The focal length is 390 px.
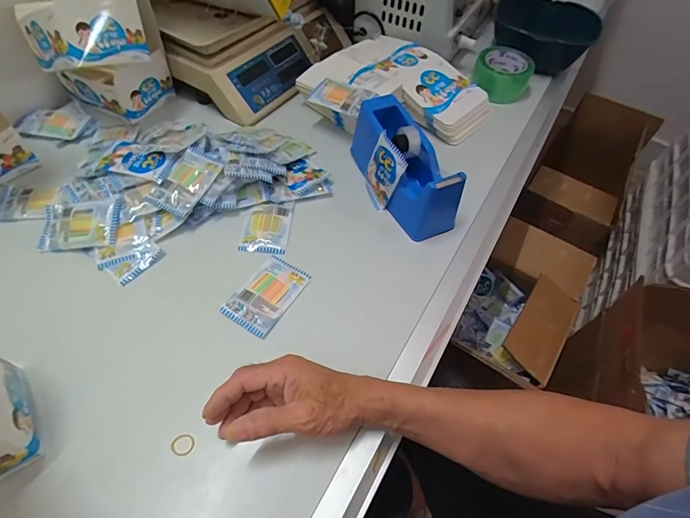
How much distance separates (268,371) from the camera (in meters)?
0.346

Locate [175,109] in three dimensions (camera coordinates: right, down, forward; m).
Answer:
(-0.310, -0.272, 0.709)

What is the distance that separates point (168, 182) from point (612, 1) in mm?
1549

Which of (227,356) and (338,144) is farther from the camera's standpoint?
(338,144)

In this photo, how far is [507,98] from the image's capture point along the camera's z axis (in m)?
0.780

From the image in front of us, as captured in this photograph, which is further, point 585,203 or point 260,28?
point 585,203

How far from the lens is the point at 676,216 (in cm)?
98.7

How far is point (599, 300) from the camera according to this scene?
118.1cm

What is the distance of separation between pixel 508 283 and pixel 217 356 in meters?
0.812

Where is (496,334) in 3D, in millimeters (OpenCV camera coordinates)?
(357, 178, 913)

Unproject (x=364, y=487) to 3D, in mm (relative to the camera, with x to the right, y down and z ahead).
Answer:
(21, 241, 409)

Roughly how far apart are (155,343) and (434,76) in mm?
625

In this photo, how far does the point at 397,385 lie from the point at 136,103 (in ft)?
1.991

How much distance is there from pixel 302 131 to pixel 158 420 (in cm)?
49.2

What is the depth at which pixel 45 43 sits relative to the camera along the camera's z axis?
21.16 inches

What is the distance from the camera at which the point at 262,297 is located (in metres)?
0.466

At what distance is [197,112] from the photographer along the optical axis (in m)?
0.702

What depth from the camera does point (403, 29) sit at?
766 mm

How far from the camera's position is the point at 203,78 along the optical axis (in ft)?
2.089

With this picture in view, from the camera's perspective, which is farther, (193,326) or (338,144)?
(338,144)

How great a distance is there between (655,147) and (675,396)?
3.752 ft

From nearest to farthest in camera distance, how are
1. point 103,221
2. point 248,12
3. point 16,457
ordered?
point 16,457, point 103,221, point 248,12

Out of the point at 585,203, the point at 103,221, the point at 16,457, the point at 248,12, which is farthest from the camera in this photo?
the point at 585,203
